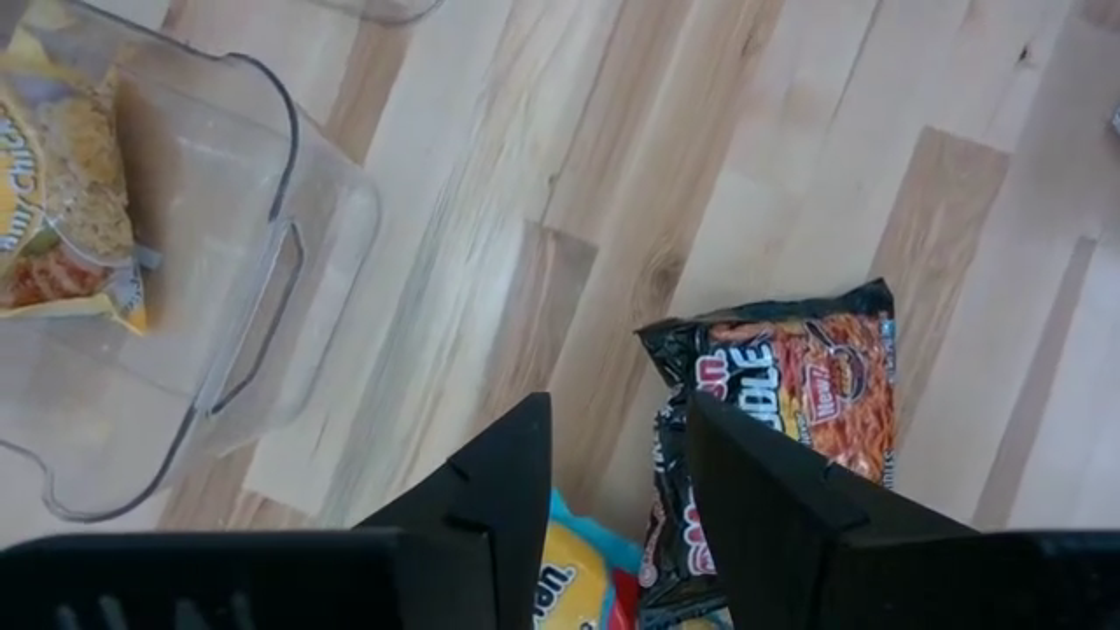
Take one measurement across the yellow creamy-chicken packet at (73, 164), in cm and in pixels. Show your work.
Actual size: about 11.8 cm
Edges: (73, 72), (73, 315)
Size in the image = 315 - 72 = 243 px
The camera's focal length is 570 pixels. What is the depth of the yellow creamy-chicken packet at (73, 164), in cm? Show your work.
Depth = focal length * actual size / size in the image = 570 * 11.8 / 243 = 27.7 cm
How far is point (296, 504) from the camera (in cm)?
29.0
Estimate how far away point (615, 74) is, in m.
0.291
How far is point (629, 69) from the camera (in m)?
0.291
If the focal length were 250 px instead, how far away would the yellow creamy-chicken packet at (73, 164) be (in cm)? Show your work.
Depth = focal length * actual size / size in the image = 250 * 11.8 / 243 = 12.1 cm
